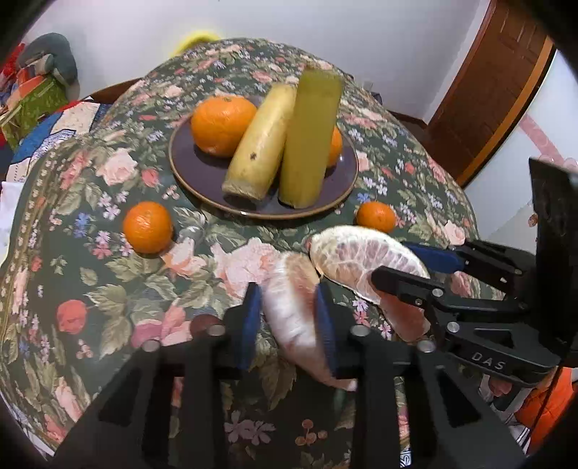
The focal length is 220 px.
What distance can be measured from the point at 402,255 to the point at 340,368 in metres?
0.104

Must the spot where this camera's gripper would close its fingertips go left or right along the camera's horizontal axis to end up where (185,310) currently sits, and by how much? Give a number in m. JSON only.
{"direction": "left", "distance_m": 0.063}

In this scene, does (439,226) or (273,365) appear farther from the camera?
(439,226)

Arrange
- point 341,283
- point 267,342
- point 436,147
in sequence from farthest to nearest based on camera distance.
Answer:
point 436,147 > point 341,283 > point 267,342

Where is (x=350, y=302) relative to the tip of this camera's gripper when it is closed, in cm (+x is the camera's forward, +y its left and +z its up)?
(1.5, -4.2, -1.4)

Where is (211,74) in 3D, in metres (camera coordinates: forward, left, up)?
(0.344, 0.158, 0.320)

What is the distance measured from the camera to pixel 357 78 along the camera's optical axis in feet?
4.495

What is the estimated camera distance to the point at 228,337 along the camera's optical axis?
75mm

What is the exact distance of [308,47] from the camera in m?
1.093

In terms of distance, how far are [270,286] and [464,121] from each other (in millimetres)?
2231

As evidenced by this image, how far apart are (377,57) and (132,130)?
1792mm

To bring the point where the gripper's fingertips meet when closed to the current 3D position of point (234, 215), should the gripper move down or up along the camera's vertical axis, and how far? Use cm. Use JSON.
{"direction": "up", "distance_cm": 4.9}

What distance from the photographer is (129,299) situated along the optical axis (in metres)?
0.109

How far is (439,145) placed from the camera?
1666 millimetres

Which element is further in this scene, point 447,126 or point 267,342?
point 447,126

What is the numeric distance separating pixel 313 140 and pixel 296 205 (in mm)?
52

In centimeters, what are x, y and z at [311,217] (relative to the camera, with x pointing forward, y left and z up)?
(18.4, -1.8, 1.2)

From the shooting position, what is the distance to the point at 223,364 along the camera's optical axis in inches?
2.53

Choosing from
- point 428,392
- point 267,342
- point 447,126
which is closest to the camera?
point 428,392

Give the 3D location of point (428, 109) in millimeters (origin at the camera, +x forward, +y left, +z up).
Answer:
(1718, -1446, 1283)

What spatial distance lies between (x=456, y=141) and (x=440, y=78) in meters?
0.656

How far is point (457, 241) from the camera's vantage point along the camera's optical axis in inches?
9.23

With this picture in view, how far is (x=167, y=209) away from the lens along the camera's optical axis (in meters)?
0.160

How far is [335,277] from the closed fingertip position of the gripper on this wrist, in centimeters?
4.0

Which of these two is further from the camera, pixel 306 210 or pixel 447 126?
pixel 447 126

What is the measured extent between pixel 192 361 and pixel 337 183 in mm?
189

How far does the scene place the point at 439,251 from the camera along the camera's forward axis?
5.54 inches
